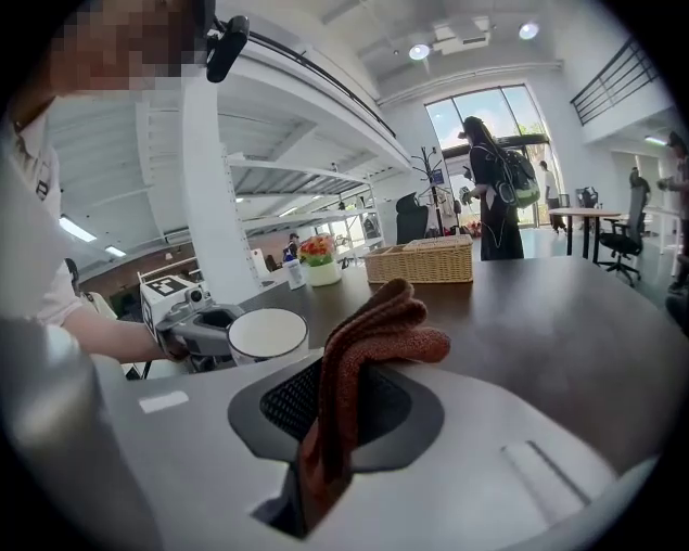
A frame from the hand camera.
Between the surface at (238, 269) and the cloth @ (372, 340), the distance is 3 feet.
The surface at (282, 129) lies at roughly 6 feet from the camera.
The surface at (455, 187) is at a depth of 14 feet.
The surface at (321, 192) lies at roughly 8 feet from the camera.
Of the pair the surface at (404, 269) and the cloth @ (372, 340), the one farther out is the surface at (404, 269).
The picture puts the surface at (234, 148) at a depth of 6 feet.
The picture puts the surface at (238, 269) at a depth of 3 feet.
